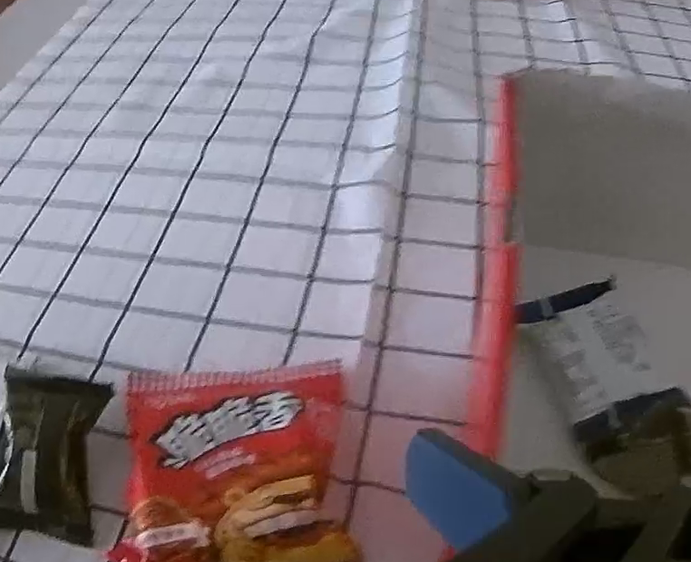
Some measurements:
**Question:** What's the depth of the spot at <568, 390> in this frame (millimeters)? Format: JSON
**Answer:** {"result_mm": 298}

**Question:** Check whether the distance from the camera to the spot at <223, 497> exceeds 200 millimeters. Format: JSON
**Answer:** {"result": true}

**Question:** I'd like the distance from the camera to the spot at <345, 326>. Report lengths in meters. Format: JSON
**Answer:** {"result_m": 0.340}

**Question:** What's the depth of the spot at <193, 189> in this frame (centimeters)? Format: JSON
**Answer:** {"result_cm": 41.6}

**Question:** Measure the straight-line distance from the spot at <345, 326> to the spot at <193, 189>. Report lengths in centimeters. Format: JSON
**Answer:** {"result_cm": 14.6}

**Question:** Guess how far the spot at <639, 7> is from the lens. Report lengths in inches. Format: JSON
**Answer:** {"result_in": 23.5}

